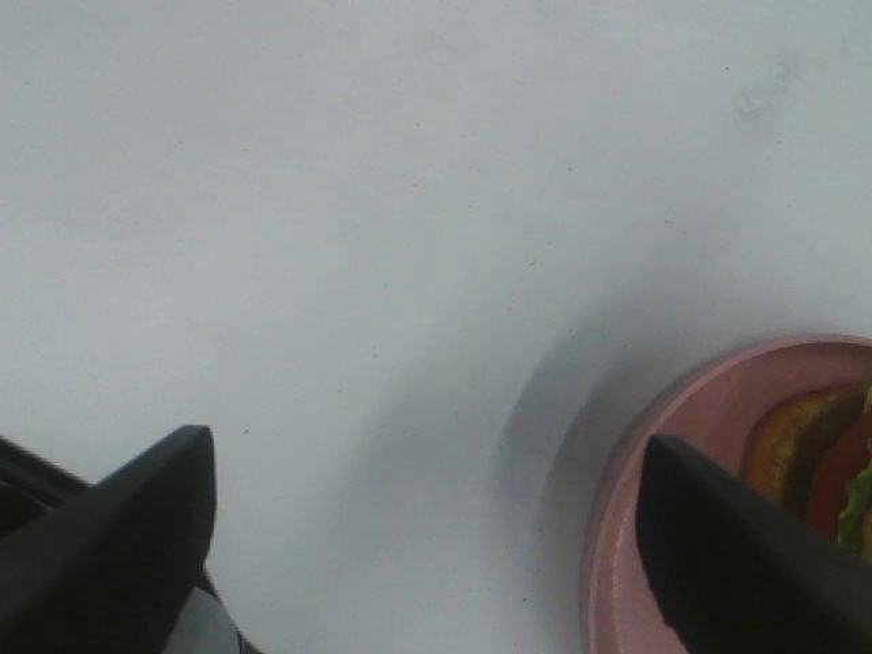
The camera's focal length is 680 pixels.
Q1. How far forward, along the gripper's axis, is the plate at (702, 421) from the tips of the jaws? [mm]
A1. 125

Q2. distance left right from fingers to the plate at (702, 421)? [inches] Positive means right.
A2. 4.1

